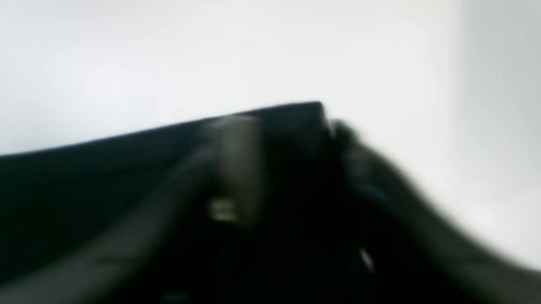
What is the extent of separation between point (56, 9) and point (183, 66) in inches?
2.64

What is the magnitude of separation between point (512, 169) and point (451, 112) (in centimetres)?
3.3

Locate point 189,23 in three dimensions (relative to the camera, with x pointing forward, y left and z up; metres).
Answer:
(0.132, 0.035, 0.057)

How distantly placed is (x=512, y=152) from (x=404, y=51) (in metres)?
0.060

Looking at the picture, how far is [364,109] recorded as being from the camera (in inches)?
4.66

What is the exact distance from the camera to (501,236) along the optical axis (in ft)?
0.346

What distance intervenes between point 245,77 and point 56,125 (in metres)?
0.084

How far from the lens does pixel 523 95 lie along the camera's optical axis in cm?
11.2

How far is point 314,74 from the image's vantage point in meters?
0.123

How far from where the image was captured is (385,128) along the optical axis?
0.116 m

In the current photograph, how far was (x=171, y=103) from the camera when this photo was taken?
0.128 m

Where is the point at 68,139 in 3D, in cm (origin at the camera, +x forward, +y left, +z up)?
(12.9, 8.5, 0.5)

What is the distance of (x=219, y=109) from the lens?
4.92 inches

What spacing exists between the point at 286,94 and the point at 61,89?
0.099m

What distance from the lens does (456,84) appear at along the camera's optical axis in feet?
0.380

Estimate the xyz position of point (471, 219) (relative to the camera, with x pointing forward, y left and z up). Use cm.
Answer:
(10.8, -8.0, -2.7)

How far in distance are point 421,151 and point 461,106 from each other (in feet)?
0.085

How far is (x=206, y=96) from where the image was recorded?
0.126 m
